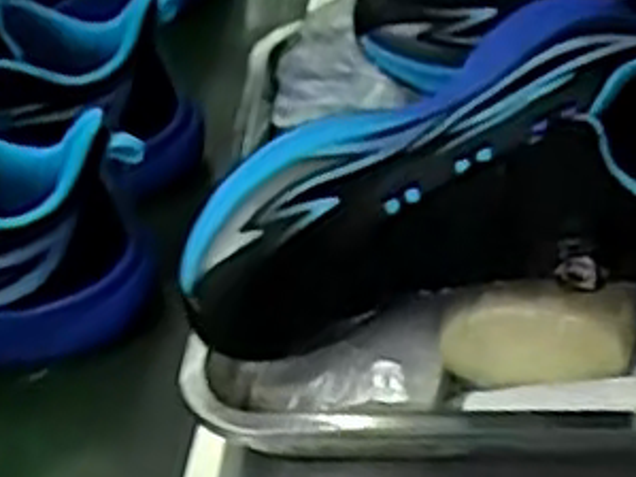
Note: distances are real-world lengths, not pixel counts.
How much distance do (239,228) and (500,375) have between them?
15.5cm

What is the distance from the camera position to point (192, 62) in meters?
1.169

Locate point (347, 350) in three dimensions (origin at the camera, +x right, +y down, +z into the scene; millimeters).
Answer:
(15, 55, 613)

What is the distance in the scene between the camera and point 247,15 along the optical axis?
109.0 centimetres

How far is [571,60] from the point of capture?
606 mm

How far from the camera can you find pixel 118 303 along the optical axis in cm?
71.4

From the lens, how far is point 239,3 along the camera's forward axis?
1107 mm

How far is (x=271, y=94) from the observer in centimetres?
83.1

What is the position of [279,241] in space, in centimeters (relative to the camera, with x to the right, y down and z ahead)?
(-1.8, 0.1, 57.7)

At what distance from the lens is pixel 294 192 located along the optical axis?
57.8cm

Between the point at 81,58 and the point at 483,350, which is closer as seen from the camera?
the point at 483,350

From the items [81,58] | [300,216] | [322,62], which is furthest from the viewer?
[81,58]

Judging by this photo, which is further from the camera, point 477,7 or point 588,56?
point 477,7

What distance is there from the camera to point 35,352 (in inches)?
28.47

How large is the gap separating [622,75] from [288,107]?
0.266m

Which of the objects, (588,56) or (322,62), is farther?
(322,62)

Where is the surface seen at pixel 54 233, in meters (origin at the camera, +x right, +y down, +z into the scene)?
(-0.146, -0.003, 0.685)

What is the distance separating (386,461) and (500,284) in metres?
0.108

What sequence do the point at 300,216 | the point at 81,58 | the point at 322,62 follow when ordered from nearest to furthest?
the point at 300,216, the point at 322,62, the point at 81,58

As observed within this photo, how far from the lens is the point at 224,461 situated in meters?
0.575

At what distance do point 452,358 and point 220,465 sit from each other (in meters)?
0.130

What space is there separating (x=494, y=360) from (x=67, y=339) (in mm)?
256

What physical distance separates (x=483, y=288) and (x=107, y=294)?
23.5 centimetres
